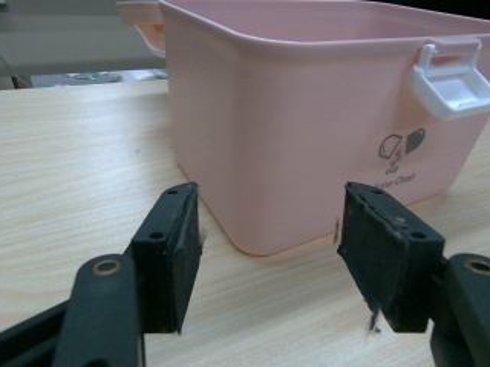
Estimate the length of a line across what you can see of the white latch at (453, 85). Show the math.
Physical size ≈ 3.9 cm
Edge pixels: (436, 39), (466, 116)
Apparent size = √((466 − 436)² + (116 − 39)²) = 83 px
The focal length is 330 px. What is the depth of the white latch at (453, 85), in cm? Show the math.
Distance = focal length × physical size ÷ apparent size = 330 × 3.9 ÷ 83 = 15.5 cm
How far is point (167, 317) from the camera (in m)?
0.074
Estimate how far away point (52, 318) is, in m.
0.063
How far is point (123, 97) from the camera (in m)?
0.419
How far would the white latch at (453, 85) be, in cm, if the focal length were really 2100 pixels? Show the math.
Distance = focal length × physical size ÷ apparent size = 2100 × 3.9 ÷ 83 = 98.7 cm
